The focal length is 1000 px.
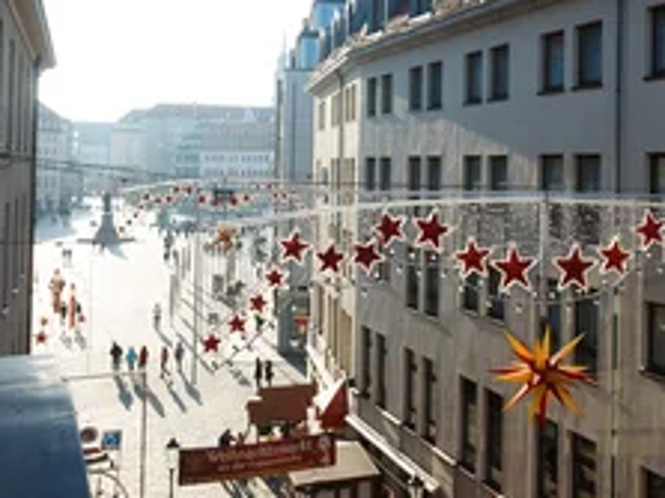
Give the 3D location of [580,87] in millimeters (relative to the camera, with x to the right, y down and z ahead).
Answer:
(5068, -3300, 19804)

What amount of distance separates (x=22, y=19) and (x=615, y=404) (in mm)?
18160

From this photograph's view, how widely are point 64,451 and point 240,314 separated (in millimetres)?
8166

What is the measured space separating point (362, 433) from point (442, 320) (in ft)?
25.0

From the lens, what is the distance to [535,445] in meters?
21.4

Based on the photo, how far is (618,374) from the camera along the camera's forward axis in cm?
1792

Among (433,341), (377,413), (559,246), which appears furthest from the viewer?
(377,413)

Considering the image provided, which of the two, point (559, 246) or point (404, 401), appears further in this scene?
point (404, 401)

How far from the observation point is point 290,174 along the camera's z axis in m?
64.4

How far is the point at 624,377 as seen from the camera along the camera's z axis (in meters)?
17.8

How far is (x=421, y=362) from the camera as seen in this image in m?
28.2

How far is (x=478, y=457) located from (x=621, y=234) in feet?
29.5

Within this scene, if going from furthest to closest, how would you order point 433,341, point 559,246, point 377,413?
point 377,413
point 433,341
point 559,246

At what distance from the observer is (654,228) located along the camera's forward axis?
14.0 meters

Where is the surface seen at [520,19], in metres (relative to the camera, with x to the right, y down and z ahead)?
(4.37, -5.33, 22.62)

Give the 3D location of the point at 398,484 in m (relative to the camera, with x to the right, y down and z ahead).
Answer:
(2.01, 6.85, 29.45)

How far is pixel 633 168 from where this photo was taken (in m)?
17.6

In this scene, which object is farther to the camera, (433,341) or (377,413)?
(377,413)

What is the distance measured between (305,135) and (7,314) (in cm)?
4249

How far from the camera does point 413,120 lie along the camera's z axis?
29785 mm

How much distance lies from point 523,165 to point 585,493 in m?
7.29

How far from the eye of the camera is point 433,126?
1099 inches
